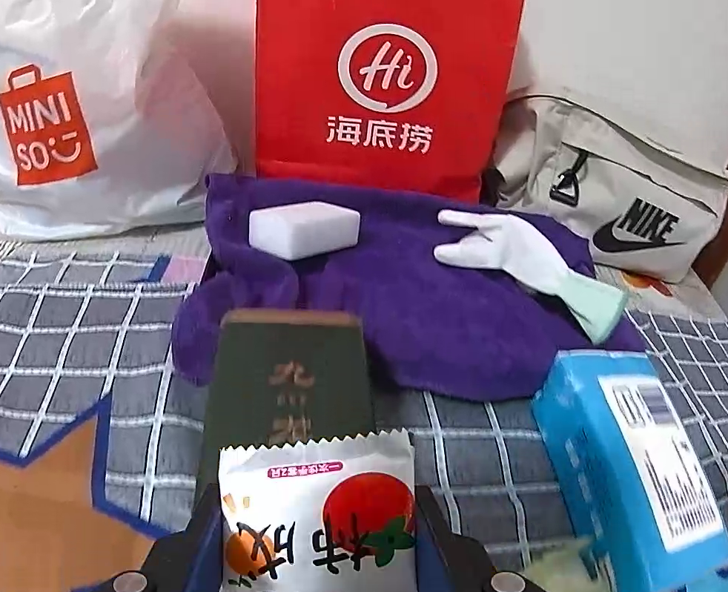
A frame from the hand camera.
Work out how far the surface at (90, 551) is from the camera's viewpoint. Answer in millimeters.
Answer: 174 mm
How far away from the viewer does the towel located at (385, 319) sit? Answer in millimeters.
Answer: 328 mm
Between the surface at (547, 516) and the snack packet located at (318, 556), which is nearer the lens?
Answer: the snack packet located at (318, 556)
